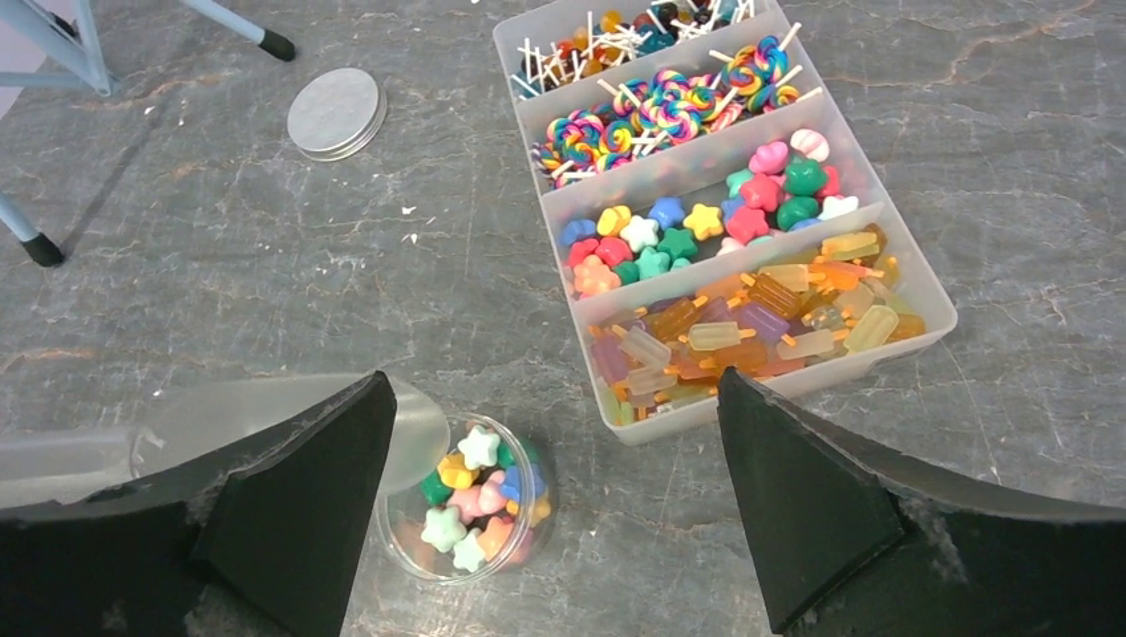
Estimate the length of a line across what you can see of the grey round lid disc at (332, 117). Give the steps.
Physical size ≈ 8.0 cm
Opposite edges: (299, 146), (375, 81)
Size in the image = √((375 − 299)² + (146 − 81)²) = 100 px
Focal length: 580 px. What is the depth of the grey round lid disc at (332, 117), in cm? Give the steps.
Depth = focal length × physical size / size in the image = 580 × 8.0 / 100 = 46.4 cm
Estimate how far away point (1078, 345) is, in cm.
29.5
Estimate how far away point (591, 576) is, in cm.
30.9
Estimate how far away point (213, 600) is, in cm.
7.2
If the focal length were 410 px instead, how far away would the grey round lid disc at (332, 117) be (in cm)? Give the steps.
Depth = focal length × physical size / size in the image = 410 × 8.0 / 100 = 32.8 cm
